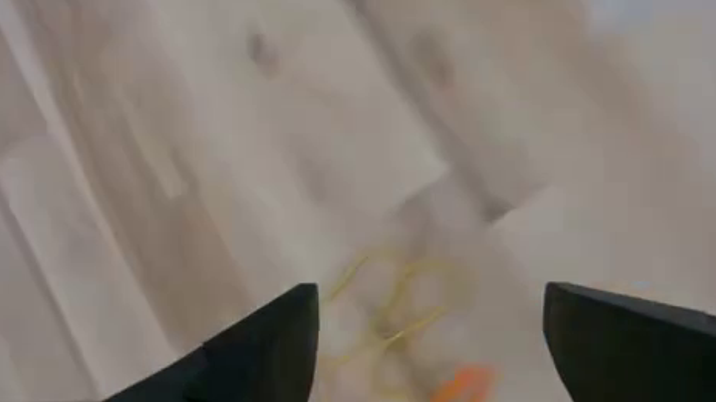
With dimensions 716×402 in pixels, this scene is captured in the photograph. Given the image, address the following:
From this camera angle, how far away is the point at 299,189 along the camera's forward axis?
0.26m

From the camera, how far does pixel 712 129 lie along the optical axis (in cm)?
21.1

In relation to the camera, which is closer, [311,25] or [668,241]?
[668,241]

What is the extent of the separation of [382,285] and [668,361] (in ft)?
0.58

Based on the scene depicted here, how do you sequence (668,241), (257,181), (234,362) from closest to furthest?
1. (234,362)
2. (668,241)
3. (257,181)

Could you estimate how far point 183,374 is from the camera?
0.07 meters

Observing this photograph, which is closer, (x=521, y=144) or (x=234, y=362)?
(x=234, y=362)

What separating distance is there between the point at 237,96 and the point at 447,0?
117 millimetres

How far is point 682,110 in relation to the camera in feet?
0.70

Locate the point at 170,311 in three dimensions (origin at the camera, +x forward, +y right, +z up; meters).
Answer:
(0.266, -0.098, -0.058)

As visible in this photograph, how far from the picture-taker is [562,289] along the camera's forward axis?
3.83 inches

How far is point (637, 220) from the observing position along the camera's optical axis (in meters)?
0.21

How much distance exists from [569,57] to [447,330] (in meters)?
0.14

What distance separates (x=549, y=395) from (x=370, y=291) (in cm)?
9.4

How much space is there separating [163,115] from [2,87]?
0.11 metres

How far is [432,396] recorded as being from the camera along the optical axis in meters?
0.23

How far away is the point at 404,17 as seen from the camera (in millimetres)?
250

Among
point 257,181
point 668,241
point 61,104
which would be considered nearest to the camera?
point 668,241

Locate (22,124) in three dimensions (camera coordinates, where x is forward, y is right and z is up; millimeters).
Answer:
(299, -194, 44)

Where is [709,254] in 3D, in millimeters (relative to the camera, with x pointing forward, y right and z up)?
(207, 152, -23)

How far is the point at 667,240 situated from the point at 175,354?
24.4cm

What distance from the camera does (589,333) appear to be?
0.277 feet

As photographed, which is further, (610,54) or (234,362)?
(610,54)
